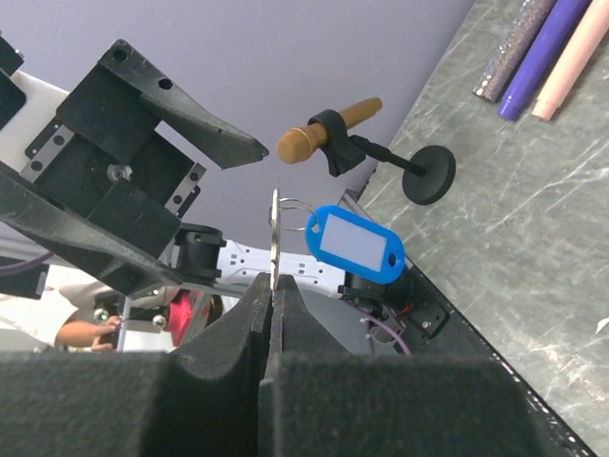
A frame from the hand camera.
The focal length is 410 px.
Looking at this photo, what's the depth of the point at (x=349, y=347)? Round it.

32 in.

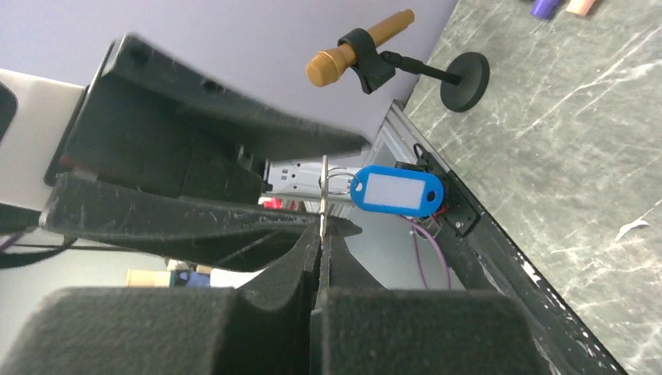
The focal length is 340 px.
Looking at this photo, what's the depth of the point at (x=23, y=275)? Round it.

101 in.

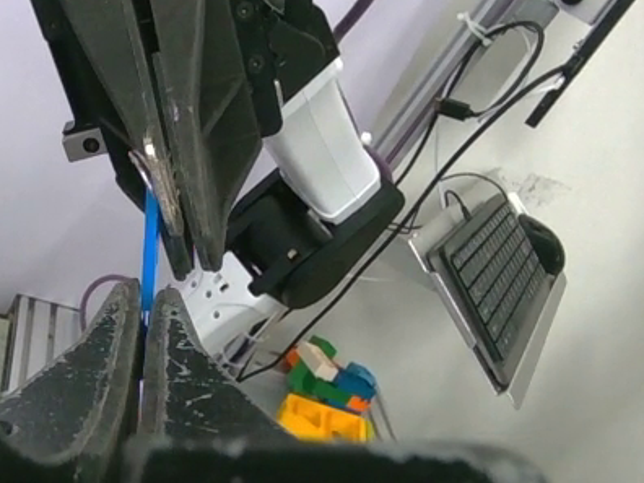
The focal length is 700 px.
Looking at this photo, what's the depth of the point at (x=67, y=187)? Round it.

30 in.

